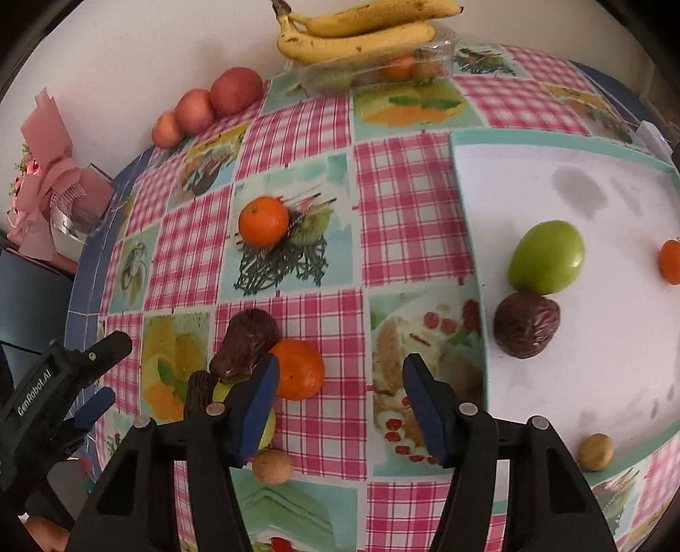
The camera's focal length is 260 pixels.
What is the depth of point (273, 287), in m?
0.185
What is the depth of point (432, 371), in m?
0.138
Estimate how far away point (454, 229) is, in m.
0.156
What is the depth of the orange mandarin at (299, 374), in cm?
14.7
